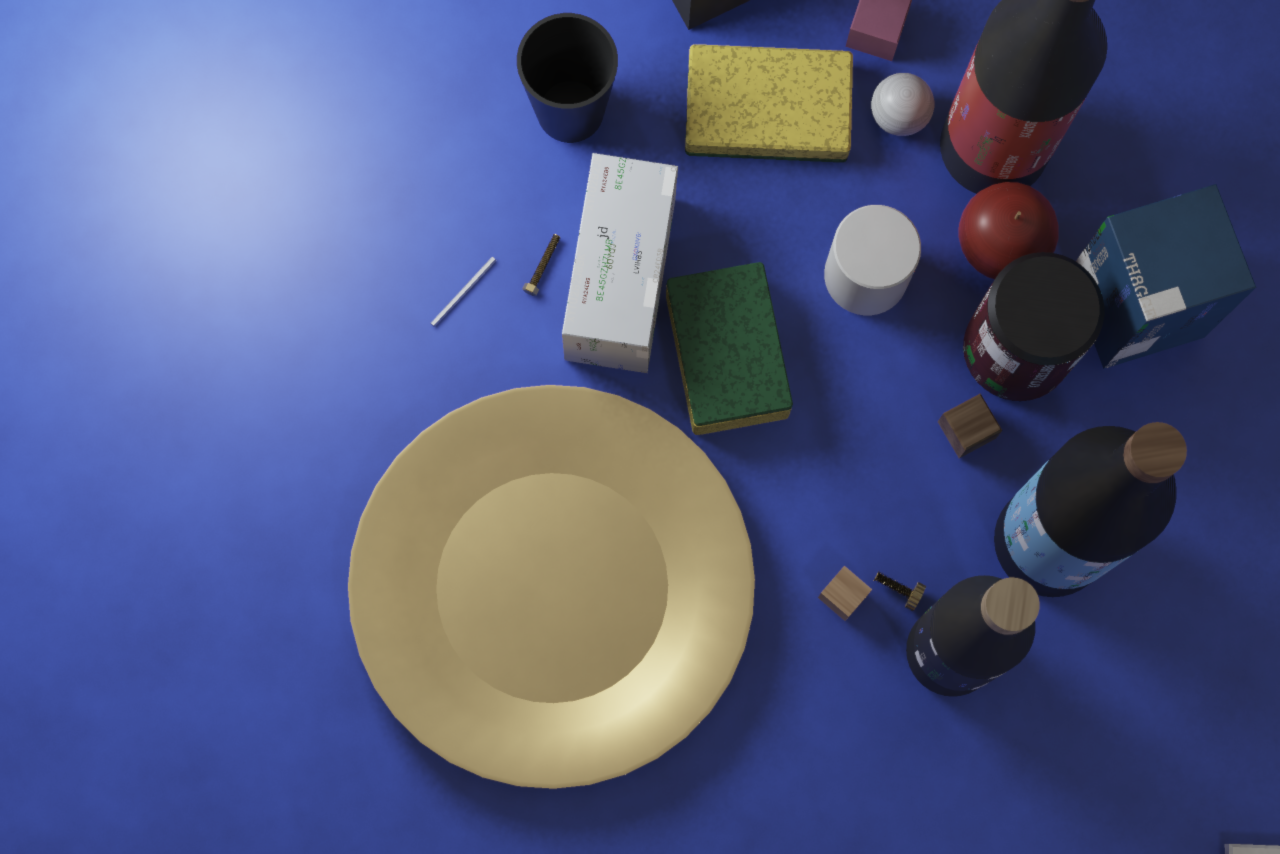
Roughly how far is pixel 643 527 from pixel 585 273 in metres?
0.174

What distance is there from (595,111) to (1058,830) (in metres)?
0.560

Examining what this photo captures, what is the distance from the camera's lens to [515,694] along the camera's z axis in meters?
1.449

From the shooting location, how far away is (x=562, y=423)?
147.7 cm

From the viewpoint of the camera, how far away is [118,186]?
152.4cm

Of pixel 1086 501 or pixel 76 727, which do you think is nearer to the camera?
pixel 1086 501

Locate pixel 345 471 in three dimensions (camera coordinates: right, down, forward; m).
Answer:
(-0.197, 0.030, 1.483)

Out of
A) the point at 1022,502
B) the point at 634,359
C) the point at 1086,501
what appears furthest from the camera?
the point at 634,359

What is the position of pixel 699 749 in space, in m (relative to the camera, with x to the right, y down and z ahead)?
(0.039, 0.210, 1.447)

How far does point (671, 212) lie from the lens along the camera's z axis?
4.829ft

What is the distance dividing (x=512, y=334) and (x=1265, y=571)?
52.8 centimetres

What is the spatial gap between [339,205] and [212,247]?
9.1cm

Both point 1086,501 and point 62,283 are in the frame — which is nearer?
point 1086,501

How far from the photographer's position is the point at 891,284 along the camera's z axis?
144.3cm

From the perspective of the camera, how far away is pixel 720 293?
4.840ft

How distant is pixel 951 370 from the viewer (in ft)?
4.929

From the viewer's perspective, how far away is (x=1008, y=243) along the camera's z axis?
1.462m
